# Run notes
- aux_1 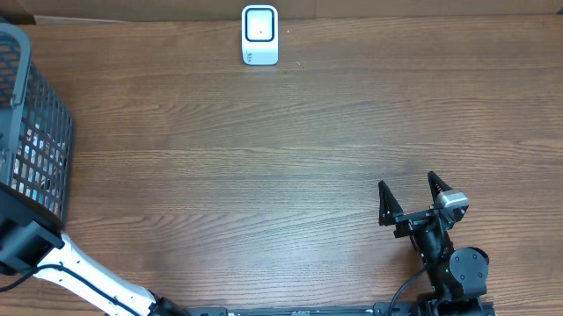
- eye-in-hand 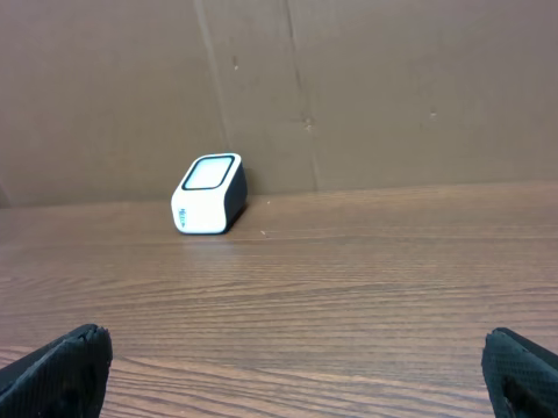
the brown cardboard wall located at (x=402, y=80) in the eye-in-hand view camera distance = 536 mm
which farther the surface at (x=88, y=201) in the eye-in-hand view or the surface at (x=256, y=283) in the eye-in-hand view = the surface at (x=88, y=201) in the eye-in-hand view
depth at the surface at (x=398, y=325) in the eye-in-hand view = 341 mm
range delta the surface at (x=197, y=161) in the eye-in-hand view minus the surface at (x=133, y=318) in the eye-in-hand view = 204 mm
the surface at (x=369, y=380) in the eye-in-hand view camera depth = 296 mm
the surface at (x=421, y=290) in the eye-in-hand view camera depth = 376 mm
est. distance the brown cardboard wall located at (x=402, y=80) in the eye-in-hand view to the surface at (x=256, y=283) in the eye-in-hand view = 356 mm
